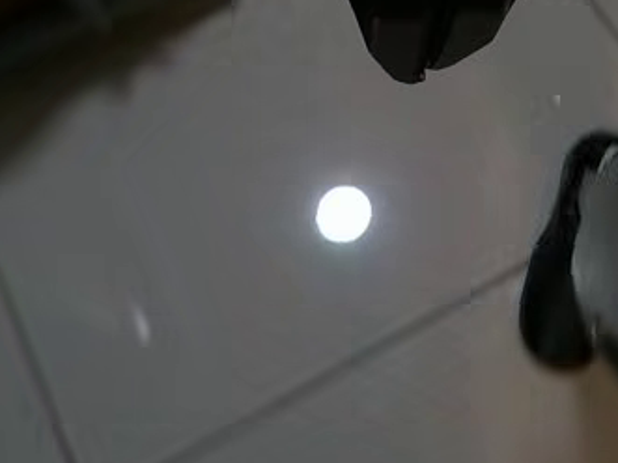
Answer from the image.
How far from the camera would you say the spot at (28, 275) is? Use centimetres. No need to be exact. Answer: 66 centimetres
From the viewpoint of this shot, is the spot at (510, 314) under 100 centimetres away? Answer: yes
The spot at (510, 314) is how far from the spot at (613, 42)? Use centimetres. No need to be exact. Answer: 26 centimetres
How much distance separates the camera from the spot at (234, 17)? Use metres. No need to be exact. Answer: 0.68 metres
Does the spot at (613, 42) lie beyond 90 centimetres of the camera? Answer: no
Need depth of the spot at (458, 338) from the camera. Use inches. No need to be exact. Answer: 24 inches
